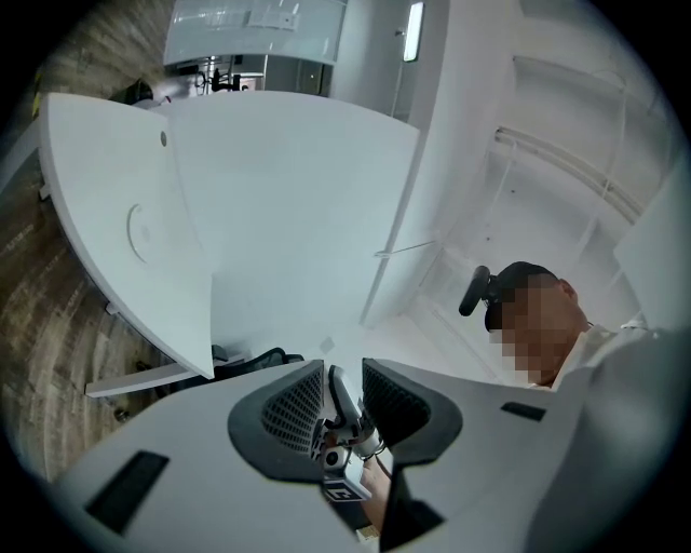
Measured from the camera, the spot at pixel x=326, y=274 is 133.2 centimetres away.
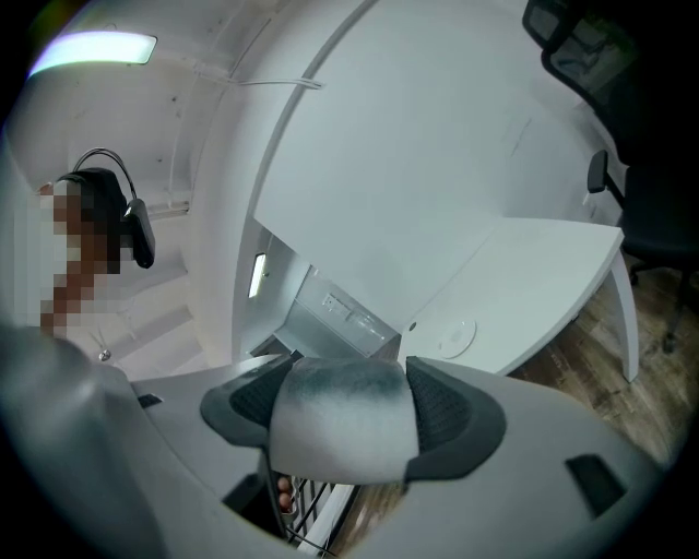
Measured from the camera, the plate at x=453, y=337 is 46.1 centimetres away.
